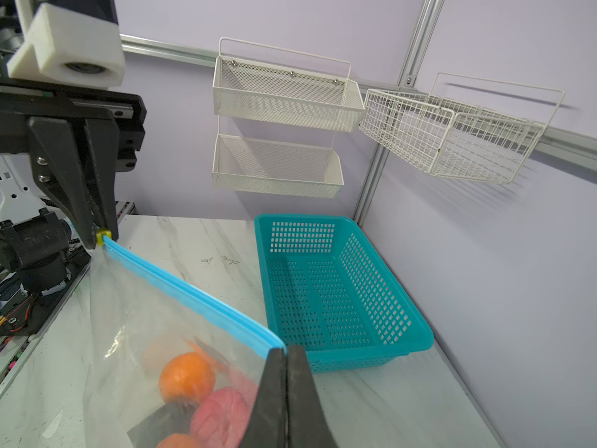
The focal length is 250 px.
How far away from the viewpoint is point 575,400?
1.163ft

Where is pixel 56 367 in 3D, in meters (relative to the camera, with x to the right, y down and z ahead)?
(-0.361, 0.199, 0.357)

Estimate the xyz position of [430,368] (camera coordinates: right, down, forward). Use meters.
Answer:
(0.243, 0.250, 0.490)

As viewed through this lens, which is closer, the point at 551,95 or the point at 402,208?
the point at 551,95

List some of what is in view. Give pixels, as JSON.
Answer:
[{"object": "zipper", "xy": [193, 295]}]

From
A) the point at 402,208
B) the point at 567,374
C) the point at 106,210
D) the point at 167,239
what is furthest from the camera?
the point at 402,208

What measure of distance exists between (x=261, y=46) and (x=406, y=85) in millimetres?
392

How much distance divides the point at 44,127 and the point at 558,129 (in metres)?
0.560

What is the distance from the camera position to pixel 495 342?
453 millimetres

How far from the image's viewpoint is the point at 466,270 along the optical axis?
1.670ft

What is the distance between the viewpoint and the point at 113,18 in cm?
11.8

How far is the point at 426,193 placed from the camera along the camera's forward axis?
61.9 centimetres

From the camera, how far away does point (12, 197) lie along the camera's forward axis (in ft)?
1.148

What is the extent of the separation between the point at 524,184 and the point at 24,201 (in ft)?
2.579

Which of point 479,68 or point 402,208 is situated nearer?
point 479,68

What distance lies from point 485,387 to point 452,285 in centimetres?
16.6

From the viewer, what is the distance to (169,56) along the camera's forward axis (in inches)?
21.10

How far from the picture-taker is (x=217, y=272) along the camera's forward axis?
57.1 cm
